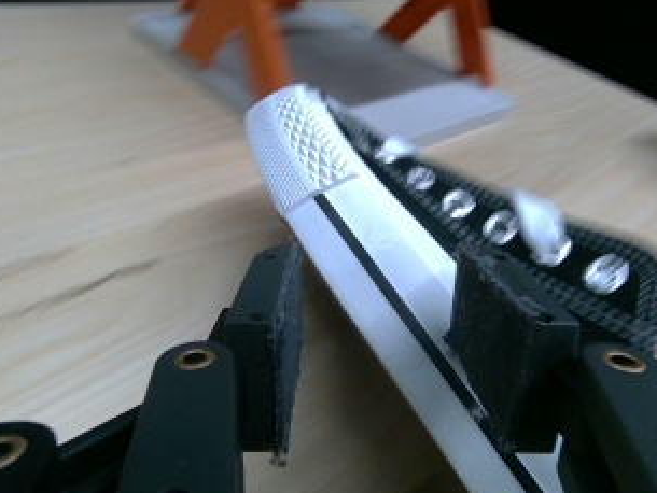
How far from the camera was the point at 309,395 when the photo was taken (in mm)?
177

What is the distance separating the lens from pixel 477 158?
0.35 m

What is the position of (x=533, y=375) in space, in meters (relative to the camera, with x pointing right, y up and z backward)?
(0.032, -0.020, -0.072)

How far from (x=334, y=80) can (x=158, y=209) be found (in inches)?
8.25

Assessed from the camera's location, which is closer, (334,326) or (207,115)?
(334,326)

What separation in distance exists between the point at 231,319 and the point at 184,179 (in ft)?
0.67

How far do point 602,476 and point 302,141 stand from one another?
142 mm

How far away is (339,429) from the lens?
6.64 inches

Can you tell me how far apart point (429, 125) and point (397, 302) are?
0.26 m

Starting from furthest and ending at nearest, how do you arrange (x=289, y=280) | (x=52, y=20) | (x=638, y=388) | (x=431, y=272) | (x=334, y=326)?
1. (x=52, y=20)
2. (x=334, y=326)
3. (x=431, y=272)
4. (x=289, y=280)
5. (x=638, y=388)

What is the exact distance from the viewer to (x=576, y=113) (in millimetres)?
469

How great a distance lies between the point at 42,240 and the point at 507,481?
209mm

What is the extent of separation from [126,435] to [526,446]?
6.3cm

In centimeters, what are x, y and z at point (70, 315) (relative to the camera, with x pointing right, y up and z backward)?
(-10.2, -2.7, -18.6)

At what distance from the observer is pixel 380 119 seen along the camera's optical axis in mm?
348

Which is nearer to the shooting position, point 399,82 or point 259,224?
point 259,224

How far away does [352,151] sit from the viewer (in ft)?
0.57

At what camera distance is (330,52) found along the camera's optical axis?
433mm

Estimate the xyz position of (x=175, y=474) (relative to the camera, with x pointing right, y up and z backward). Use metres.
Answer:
(-0.016, -0.024, -0.048)

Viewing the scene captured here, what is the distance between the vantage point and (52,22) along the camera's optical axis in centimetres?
38.8

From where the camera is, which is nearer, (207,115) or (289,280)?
(289,280)

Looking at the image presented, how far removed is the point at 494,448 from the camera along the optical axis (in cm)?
9.7

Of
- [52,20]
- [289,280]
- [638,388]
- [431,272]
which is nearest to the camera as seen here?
[638,388]
